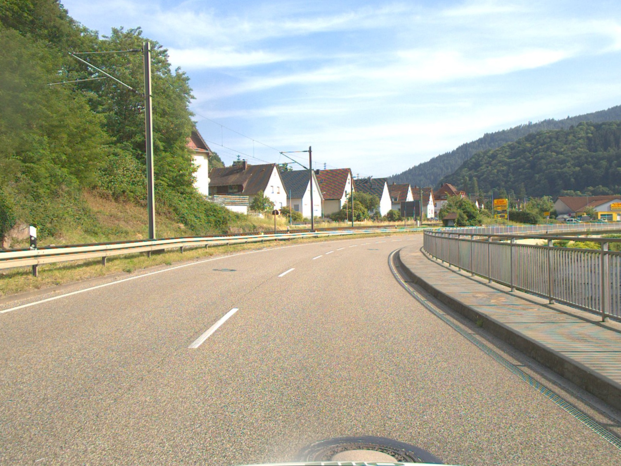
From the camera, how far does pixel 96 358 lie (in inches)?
283

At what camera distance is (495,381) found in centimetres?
642

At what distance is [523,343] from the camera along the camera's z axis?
27.3 ft

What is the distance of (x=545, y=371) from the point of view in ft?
22.6

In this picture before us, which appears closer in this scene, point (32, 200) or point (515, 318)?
point (515, 318)

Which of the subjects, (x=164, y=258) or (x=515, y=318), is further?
(x=164, y=258)

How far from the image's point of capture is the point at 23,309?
1096cm

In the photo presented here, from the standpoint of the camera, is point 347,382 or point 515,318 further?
point 515,318

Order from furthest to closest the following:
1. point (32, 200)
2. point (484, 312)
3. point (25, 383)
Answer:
point (32, 200) → point (484, 312) → point (25, 383)

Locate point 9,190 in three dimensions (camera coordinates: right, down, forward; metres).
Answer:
(-13.02, -1.78, 27.38)

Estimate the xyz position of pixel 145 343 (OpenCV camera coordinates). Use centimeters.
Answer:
(-212, 136, 809)

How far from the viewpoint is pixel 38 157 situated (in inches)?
1242

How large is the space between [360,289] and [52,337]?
8.79 metres

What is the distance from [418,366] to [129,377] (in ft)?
10.3

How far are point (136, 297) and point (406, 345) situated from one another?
6776 millimetres

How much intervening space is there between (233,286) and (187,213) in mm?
35007

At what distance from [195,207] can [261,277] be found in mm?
35047

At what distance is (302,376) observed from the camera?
656cm

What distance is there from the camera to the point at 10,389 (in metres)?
5.77

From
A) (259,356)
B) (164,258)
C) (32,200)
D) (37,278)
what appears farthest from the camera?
(32,200)

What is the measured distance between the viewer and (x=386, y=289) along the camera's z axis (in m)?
16.1

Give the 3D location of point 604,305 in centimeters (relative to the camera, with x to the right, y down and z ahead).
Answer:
(439, 102, 930)

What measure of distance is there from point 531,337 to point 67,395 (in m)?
5.57
